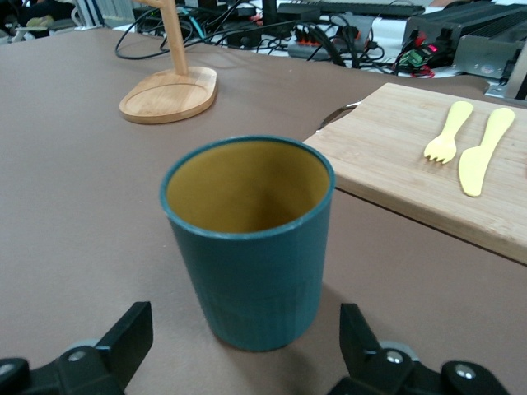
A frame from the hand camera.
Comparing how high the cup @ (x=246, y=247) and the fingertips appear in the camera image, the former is higher.
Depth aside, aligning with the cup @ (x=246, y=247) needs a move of 3 mm to the right and 48 mm up.
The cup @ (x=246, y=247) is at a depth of 124 mm.
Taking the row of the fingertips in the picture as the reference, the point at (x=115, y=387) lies below it.
